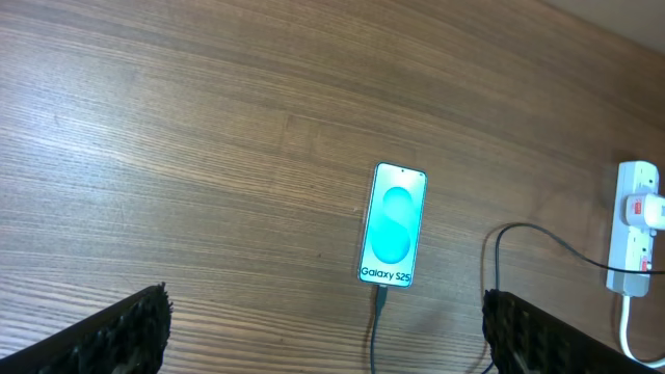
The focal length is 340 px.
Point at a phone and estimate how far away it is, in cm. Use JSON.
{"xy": [393, 216], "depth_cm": 41.6}
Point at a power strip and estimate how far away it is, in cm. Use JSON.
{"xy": [631, 242], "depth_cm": 50.5}
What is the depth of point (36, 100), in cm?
32.7
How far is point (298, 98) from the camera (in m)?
0.402
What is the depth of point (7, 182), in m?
0.316
